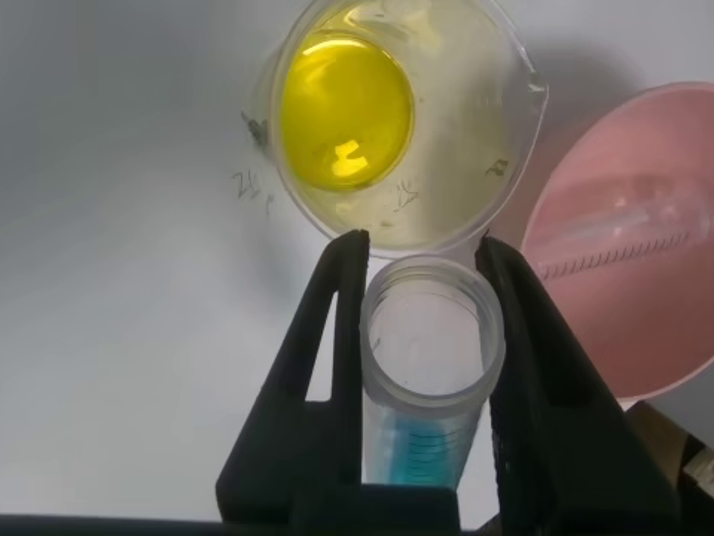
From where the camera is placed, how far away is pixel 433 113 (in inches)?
9.54

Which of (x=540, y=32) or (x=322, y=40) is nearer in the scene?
(x=322, y=40)

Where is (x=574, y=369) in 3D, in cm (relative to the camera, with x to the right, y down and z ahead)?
(3.8, 1.8, 8.3)

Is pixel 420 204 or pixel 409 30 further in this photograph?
pixel 420 204

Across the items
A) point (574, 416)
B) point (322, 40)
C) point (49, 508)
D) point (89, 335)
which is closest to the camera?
point (574, 416)

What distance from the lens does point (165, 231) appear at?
232 mm

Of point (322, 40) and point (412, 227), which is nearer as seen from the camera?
point (322, 40)

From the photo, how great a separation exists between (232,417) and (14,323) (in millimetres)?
114

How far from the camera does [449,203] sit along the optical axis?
26.0 cm

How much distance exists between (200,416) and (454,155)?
195mm

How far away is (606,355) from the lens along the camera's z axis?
25.4 cm

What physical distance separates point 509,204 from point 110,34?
18.8cm

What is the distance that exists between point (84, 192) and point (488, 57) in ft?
0.662

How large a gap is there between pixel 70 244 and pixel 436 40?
0.195 metres

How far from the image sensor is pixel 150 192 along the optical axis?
0.225 m

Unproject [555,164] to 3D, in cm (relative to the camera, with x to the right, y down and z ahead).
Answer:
(8.0, -4.1, 19.0)

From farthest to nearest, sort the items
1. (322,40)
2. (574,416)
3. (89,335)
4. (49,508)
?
1. (49,508)
2. (89,335)
3. (322,40)
4. (574,416)

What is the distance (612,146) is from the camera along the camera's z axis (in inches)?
9.77

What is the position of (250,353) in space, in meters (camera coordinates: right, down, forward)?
(-0.056, 0.046, 0.260)

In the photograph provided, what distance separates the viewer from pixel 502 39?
0.784 feet

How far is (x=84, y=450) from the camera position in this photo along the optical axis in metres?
0.255

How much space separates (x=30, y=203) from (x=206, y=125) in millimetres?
82

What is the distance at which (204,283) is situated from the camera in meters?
0.243
